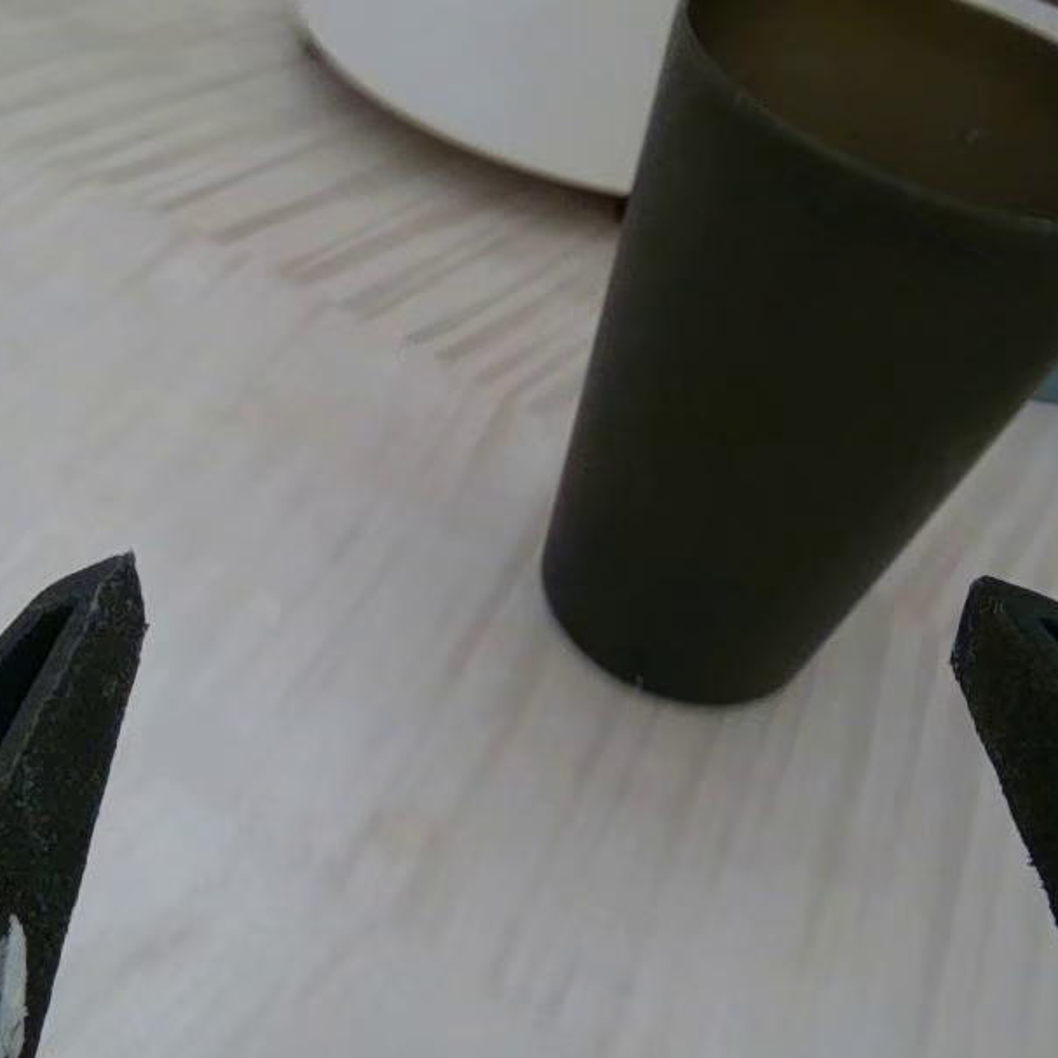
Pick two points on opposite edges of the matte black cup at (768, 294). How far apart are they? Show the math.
Physical size ≈ 7.6 cm
Edge pixels: (636, 183), (970, 465)
Size in the image = √((970 − 636)² + (465 − 183)²) = 437 px
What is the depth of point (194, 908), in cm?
20.0
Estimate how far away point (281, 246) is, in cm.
33.6
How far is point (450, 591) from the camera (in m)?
0.259
